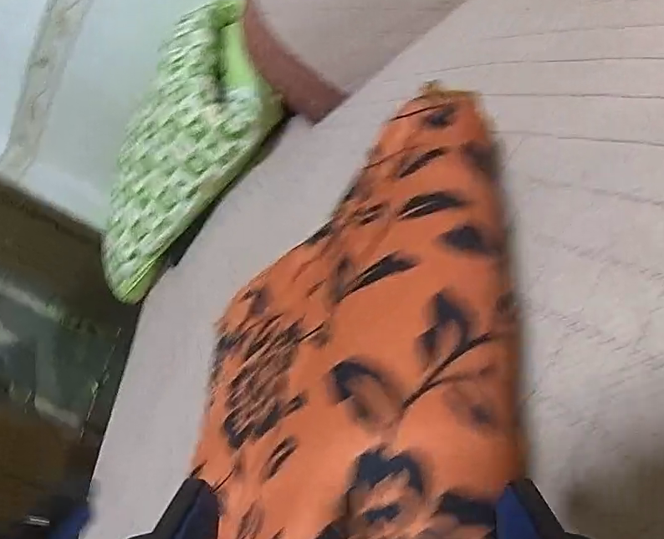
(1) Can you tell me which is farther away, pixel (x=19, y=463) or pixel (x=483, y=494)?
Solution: pixel (x=19, y=463)
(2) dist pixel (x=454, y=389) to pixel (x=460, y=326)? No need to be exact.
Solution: around 3 cm
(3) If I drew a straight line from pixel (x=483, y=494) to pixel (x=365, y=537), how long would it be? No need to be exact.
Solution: around 4 cm
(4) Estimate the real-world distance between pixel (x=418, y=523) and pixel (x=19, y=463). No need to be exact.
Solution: around 154 cm
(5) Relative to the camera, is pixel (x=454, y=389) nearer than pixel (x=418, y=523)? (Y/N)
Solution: N
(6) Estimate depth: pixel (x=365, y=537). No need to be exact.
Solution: around 15 cm
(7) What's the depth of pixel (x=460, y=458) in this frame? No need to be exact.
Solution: around 15 cm
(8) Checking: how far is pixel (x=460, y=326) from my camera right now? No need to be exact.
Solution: around 18 cm
